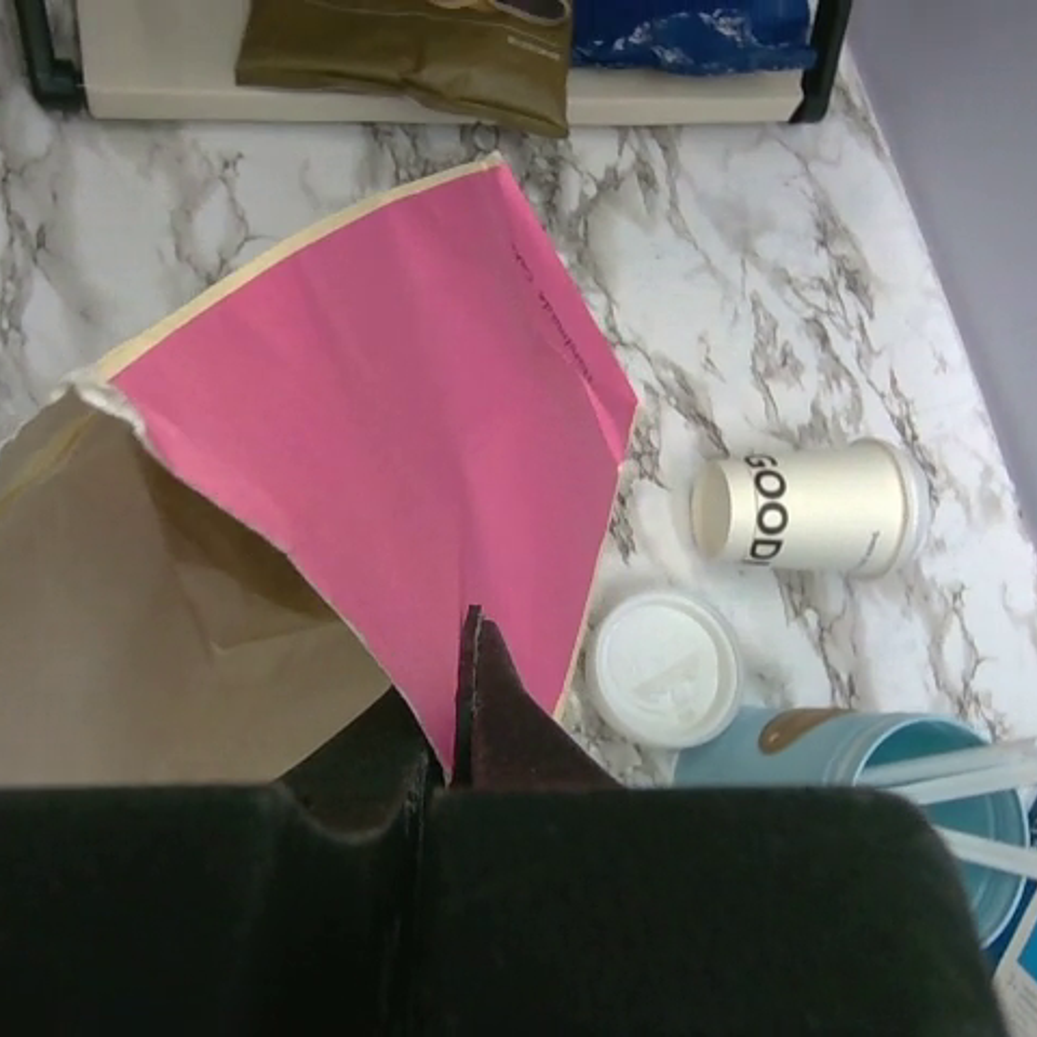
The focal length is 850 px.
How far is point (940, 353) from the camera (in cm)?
63.9
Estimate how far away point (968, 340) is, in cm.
64.8
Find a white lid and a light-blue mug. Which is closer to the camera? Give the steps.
White lid: pixel (660, 660), depth ≈ 50.2 cm
Light-blue mug: pixel (770, 746), depth ≈ 44.5 cm
Compare the depths: 44.5 < 50.2
Closer to the camera: light-blue mug
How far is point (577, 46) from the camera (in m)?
0.531
